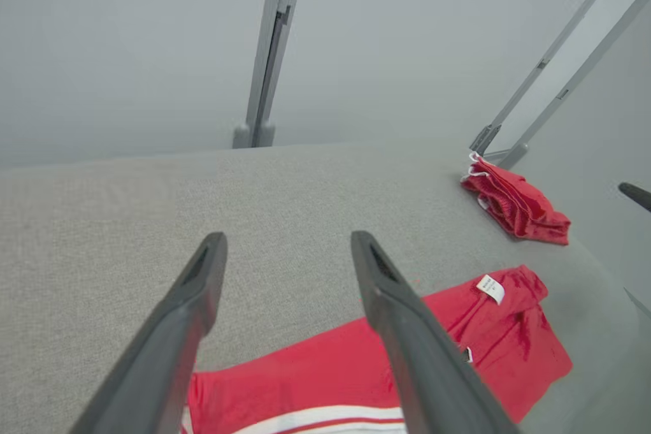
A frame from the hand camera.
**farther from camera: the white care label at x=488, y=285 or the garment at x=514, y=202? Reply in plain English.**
Of the two, the white care label at x=488, y=285 and the garment at x=514, y=202, the farther is the garment.

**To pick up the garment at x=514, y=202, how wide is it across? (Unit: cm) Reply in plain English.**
The garment at x=514, y=202 is roughly 7.9 cm across.

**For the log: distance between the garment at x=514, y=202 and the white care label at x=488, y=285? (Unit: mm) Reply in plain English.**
A string stretched from the garment at x=514, y=202 to the white care label at x=488, y=285 would measure 192 mm.

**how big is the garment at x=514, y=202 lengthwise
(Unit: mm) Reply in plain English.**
The longest visible dimension of the garment at x=514, y=202 is 190 mm.

